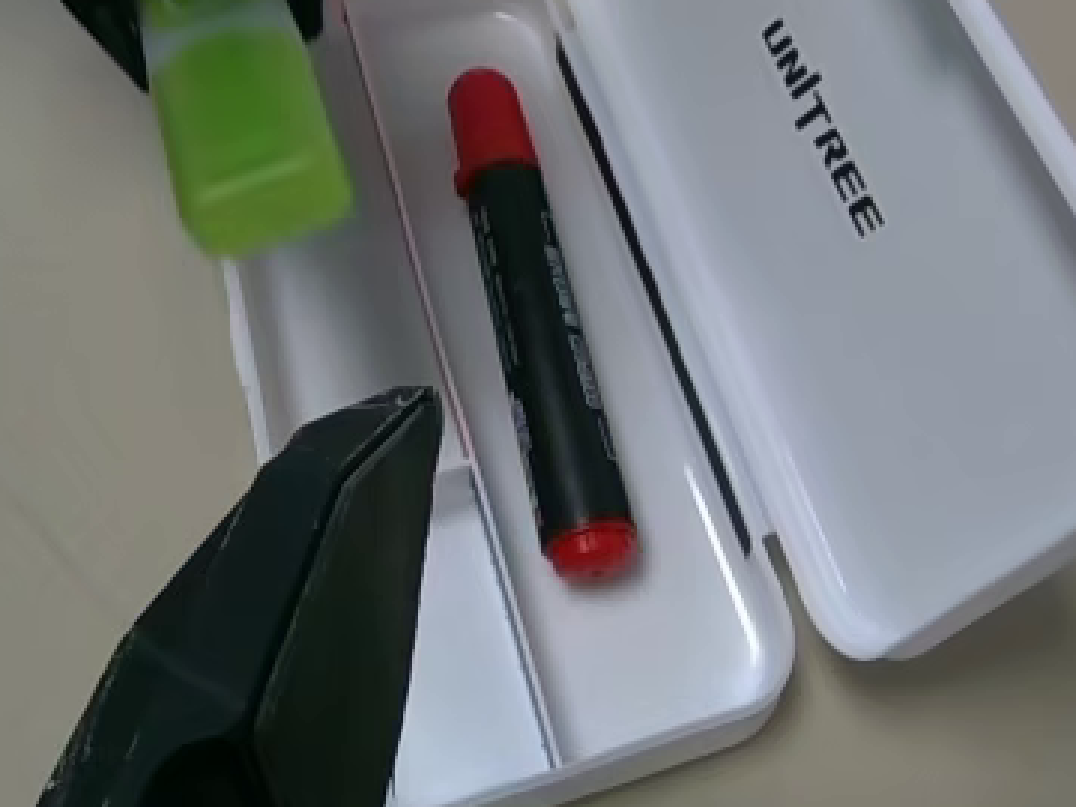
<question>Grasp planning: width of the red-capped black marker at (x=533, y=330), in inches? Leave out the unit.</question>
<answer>0.6</answer>
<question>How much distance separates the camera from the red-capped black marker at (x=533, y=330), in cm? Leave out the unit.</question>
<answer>23.4</answer>
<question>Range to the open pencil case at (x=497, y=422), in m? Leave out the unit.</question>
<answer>0.232</answer>
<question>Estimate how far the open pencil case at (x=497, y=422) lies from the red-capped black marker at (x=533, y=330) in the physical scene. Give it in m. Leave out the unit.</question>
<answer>0.020</answer>
